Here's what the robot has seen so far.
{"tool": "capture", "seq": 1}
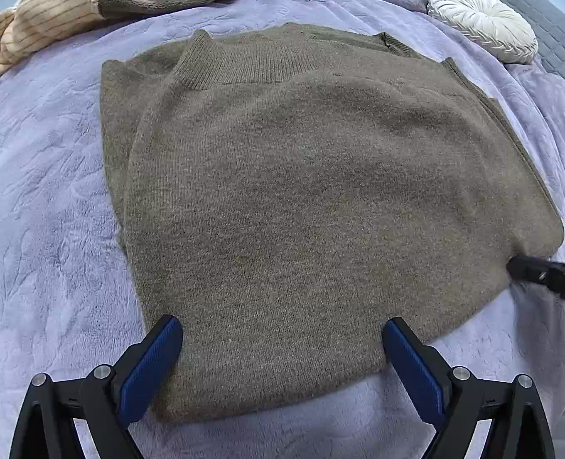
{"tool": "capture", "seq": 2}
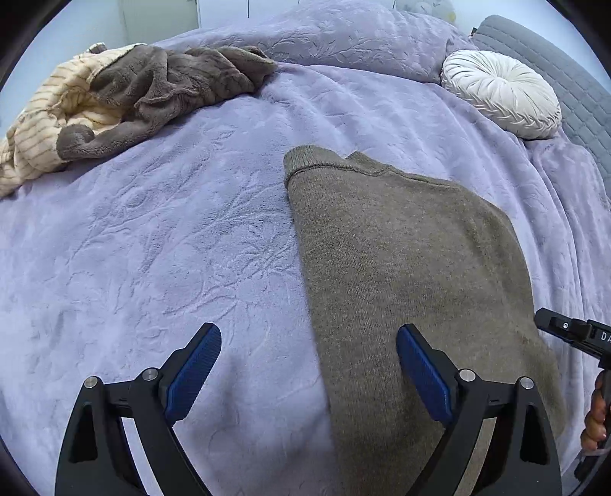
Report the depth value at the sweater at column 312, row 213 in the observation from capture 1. About 4.8 inches.
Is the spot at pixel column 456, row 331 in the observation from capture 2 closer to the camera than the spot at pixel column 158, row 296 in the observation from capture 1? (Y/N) N.
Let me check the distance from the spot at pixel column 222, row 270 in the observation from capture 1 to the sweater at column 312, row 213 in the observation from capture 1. About 1.9 inches.
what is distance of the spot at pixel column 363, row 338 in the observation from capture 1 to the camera About 4.0 inches.
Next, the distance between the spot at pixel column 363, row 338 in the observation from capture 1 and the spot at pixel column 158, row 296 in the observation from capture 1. About 3.6 inches.
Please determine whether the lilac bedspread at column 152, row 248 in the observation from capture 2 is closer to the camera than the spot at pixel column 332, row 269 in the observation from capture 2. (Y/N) N.
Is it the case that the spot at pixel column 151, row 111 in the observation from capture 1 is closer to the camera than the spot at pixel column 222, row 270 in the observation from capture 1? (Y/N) N.
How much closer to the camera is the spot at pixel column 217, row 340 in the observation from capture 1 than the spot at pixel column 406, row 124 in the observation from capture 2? 7.3 inches.
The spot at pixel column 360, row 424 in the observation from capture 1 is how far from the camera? About 3.6 inches.
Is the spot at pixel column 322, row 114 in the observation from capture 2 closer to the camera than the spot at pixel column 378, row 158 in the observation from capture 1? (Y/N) N.
